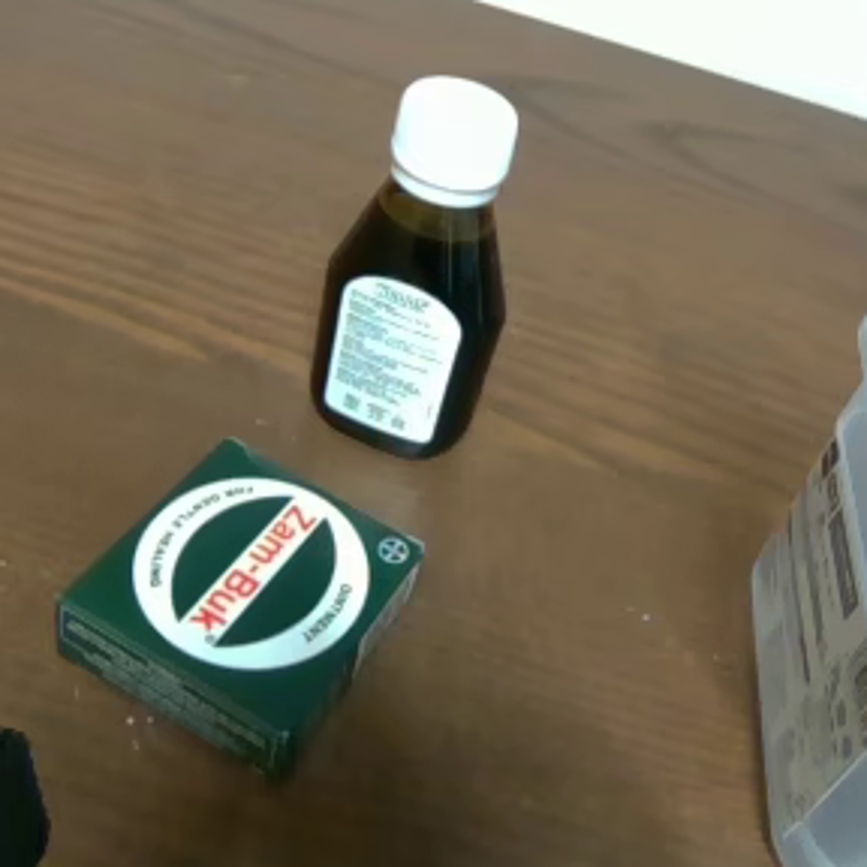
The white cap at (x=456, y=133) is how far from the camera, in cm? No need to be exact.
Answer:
approximately 24 cm
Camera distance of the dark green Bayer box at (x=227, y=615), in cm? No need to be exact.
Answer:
approximately 23 cm
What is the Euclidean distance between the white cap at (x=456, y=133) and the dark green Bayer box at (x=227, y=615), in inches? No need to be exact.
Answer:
approximately 5 in
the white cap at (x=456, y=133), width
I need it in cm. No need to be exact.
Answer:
approximately 3 cm
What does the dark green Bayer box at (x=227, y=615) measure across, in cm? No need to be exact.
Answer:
approximately 6 cm
